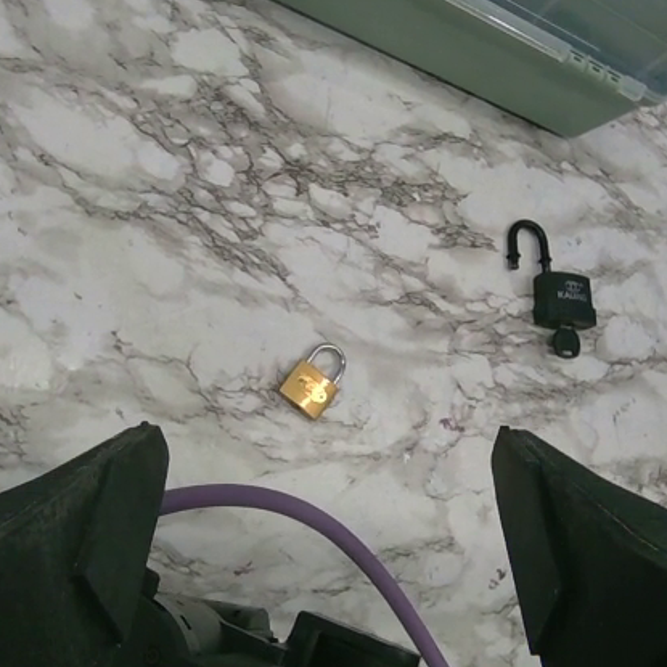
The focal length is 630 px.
Would it be false to say the black padlock seen at (564, 307) is to the left of the small brass padlock seen at (310, 391) from the camera's view?
(A) yes
(B) no
Answer:
(A) yes
To put a marker next to the small brass padlock seen at (310, 391) on the side nearest the black padlock seen at (564, 307), should it go on the left or right of the small brass padlock seen at (310, 391) in the photo?
(A) left
(B) right
Answer:
(B) right
